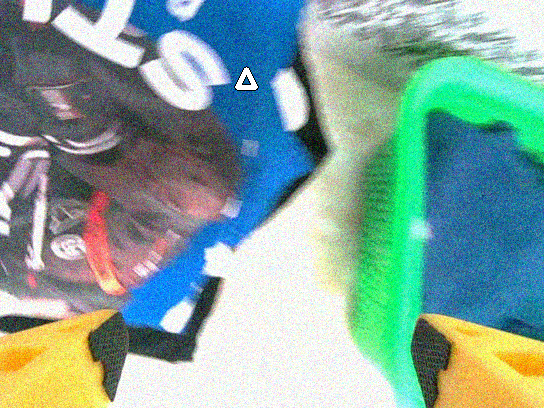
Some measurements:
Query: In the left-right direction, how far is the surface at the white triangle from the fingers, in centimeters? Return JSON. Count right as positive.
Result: {"right_cm": -1.0}
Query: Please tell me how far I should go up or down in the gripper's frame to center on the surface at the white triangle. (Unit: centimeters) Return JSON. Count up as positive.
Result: {"up_cm": 5.9}
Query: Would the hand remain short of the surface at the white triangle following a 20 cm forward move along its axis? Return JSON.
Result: {"answer": false}
